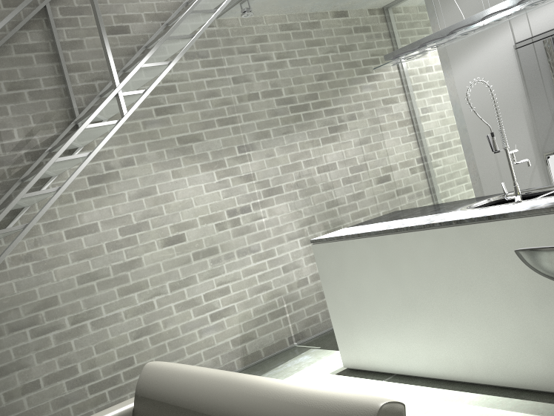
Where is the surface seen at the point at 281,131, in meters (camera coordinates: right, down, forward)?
(0.05, -0.71, 6.09)

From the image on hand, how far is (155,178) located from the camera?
5.34 meters

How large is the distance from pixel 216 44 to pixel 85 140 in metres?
1.69

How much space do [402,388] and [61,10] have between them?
12.2ft

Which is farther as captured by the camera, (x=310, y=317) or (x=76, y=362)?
(x=310, y=317)

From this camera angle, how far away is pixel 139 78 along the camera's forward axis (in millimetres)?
4755

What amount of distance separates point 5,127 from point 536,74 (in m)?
3.99

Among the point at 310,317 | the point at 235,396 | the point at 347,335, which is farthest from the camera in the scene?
the point at 310,317

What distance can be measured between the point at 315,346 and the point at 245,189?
149 centimetres

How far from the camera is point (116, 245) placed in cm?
510

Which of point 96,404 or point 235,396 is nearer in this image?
point 235,396

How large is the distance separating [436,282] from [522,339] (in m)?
0.60

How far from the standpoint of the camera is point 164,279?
528 cm

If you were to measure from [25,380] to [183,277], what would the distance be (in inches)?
53.9

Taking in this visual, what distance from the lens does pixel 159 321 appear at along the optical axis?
5221 mm

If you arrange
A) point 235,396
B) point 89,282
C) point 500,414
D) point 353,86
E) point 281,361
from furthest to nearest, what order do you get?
point 353,86
point 281,361
point 89,282
point 500,414
point 235,396

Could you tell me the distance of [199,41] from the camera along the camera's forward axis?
572cm

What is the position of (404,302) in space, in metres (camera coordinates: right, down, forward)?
(0.80, 0.59, 4.10)

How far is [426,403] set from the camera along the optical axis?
147 inches

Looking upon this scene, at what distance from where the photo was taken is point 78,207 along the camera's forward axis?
16.3ft

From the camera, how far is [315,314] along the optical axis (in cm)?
605

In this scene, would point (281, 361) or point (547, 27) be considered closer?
point (547, 27)

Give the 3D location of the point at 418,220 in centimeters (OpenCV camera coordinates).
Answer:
(89, 8, 408)
